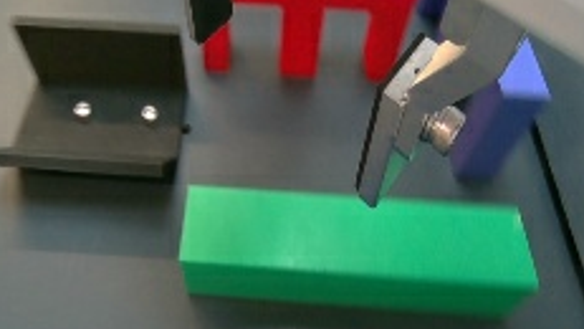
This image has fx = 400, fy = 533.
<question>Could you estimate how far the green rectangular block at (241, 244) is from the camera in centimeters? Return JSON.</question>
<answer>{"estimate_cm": 22.2}</answer>
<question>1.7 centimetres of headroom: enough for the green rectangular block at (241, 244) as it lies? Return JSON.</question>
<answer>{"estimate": false}</answer>
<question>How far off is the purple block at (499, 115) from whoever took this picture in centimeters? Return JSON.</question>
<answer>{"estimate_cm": 24.6}</answer>
